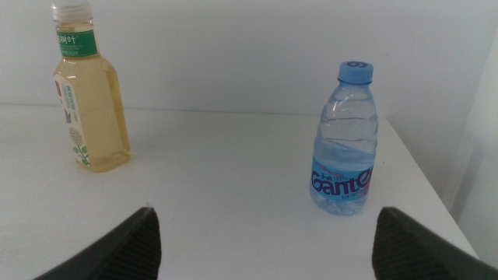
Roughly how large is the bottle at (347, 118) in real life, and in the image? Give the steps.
Physical size: about 16.2 cm
Edges: (338, 214), (353, 62)
Size in pixels = sqrt((353 - 338)^2 + (214 - 62)^2) = 153 px
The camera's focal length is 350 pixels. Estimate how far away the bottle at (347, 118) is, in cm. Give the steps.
Distance from the camera = focal length * physical size / size in pixels = 350 * 16.2 / 153 = 37.1 cm
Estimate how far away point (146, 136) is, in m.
0.550
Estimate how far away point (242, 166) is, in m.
0.478
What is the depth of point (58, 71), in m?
0.396
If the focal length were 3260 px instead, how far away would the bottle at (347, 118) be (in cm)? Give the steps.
Distance from the camera = focal length * physical size / size in pixels = 3260 * 16.2 / 153 = 345.2 cm
